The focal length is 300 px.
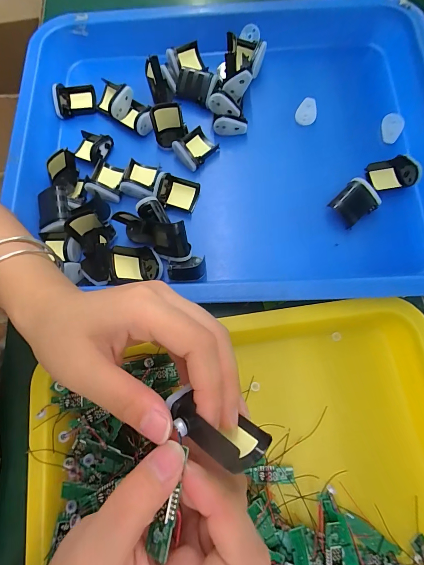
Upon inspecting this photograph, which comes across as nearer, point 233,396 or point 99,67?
point 233,396

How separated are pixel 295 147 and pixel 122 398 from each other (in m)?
0.311

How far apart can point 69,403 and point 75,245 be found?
14.5cm

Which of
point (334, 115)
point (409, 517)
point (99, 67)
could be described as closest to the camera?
point (409, 517)

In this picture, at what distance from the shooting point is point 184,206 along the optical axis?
0.986 feet

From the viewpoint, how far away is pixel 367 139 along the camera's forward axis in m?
0.322

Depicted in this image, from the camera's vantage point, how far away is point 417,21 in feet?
1.055

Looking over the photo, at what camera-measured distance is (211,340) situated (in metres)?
0.137

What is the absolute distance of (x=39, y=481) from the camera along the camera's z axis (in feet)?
0.753

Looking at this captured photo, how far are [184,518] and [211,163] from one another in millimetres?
304

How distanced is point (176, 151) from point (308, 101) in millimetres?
157

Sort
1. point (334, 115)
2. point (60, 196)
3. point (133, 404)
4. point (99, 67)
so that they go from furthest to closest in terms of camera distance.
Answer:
point (99, 67), point (334, 115), point (60, 196), point (133, 404)

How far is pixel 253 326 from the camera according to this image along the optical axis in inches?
9.83

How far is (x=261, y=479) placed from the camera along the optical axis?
23.7 centimetres

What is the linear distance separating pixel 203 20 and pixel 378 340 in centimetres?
38.6

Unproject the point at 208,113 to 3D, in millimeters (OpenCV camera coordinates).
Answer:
(-4, -196, 344)

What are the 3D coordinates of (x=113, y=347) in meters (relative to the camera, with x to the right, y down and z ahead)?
(-0.049, 0.033, 0.148)

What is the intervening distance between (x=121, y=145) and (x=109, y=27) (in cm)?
13.9

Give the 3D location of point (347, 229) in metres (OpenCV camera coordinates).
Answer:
(0.134, -0.053, 0.294)

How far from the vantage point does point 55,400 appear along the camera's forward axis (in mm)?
240

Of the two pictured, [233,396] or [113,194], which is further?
[113,194]

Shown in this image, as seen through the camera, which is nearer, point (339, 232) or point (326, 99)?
point (339, 232)

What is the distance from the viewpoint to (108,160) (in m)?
0.326
